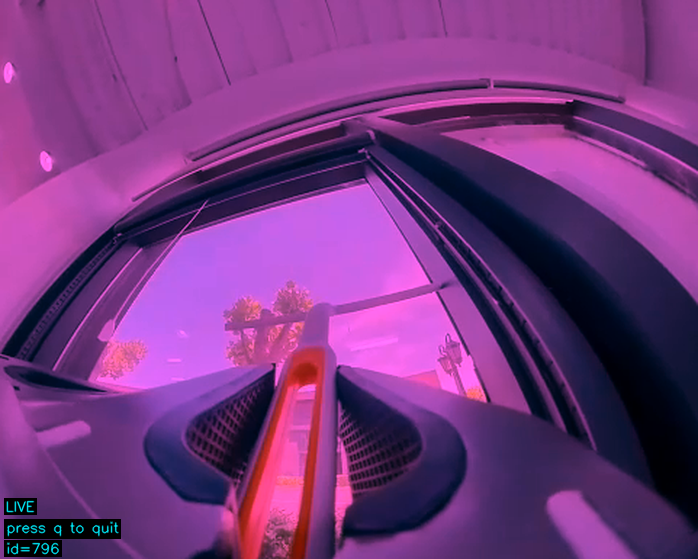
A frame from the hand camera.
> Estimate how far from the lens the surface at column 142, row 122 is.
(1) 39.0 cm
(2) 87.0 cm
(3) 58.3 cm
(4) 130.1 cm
2
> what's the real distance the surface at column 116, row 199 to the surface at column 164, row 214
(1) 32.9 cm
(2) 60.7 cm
1
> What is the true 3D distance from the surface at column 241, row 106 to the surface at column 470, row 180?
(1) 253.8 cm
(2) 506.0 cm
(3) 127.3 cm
3
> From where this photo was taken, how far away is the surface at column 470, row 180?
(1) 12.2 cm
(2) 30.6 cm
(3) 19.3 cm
3
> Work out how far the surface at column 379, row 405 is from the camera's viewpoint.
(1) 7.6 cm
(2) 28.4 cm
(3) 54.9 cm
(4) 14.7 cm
1
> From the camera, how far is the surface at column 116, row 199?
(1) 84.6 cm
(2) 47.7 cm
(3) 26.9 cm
2
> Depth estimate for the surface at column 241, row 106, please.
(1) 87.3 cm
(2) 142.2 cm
1
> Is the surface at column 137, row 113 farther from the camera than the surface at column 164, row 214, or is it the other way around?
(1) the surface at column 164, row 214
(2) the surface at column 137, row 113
2
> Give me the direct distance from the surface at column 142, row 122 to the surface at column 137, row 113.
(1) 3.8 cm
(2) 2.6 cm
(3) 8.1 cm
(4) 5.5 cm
3
